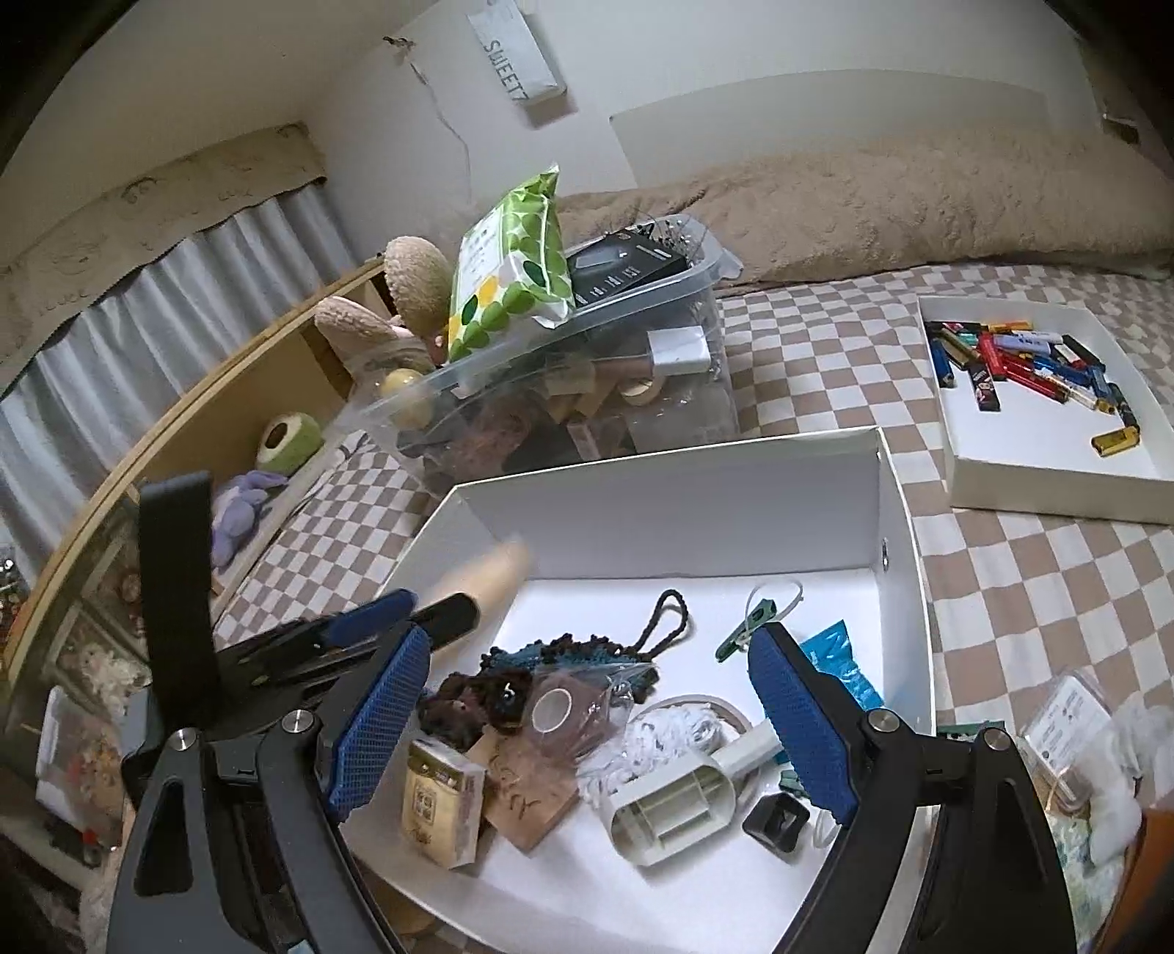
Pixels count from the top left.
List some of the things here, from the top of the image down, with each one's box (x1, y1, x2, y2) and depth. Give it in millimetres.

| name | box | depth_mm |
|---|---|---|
| green wet wipes package | [448, 167, 573, 361] | 290 |
| clear plastic storage bin | [349, 216, 741, 493] | 355 |
| white cardboard box | [343, 428, 935, 954] | 252 |
| purple plush toy | [211, 470, 288, 569] | 653 |
| blue plastic packet | [775, 620, 883, 765] | 229 |
| white string bundle | [577, 703, 723, 809] | 209 |
| brown cardboard piece | [467, 727, 578, 852] | 233 |
| black plastic part | [742, 792, 810, 856] | 165 |

